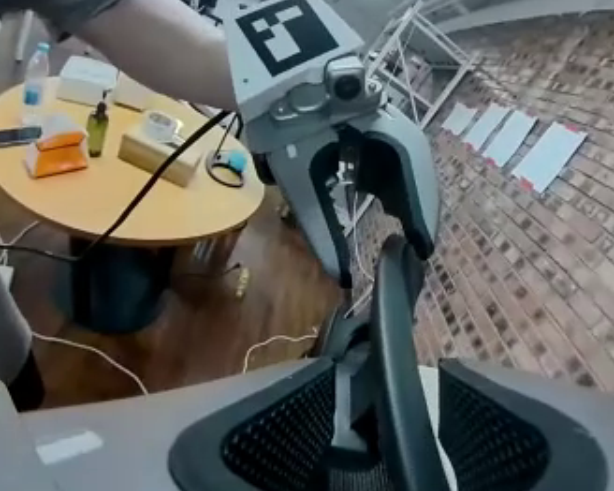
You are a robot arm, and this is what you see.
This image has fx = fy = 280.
### Is the surface at (609, 371) nearer the camera than the surface at (272, 27), or is it the reverse?
surface at (272, 27)

### Find the distance between the surface at (356, 274) and the camera. Report lengths in inches.
78.0

### Depth comparison between the surface at (556, 72) and the surface at (577, 308): which is farther?
surface at (556, 72)

### For the log: distance between the surface at (577, 308) and the surface at (556, 72) in inches?
43.5

### Please tell me the depth of the surface at (493, 257) as seen from the camera. Report lengths in inches.
35.7

### Between the surface at (272, 27) and the surface at (356, 274), how far is it in inches?
74.5

